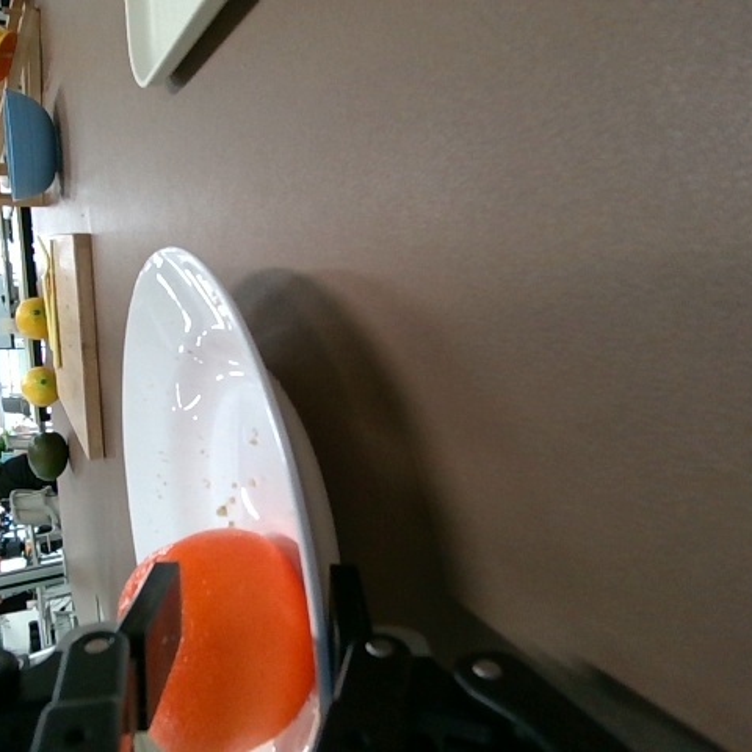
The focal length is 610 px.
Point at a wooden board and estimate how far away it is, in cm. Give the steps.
Position in the image: (77, 372)
Edge pixels: (67, 236), (87, 454)
Apparent size = sqrt((87 - 67)^2 + (454 - 236)^2) = 219 px
Physical size: about 23.4 cm
Depth = focal length * physical size / apparent size = 610 * 23.4 / 219 = 65.2 cm
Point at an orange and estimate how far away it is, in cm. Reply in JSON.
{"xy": [240, 680], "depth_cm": 17.3}
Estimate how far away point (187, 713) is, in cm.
17.0
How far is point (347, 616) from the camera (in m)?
0.130
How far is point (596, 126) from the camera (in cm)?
9.8
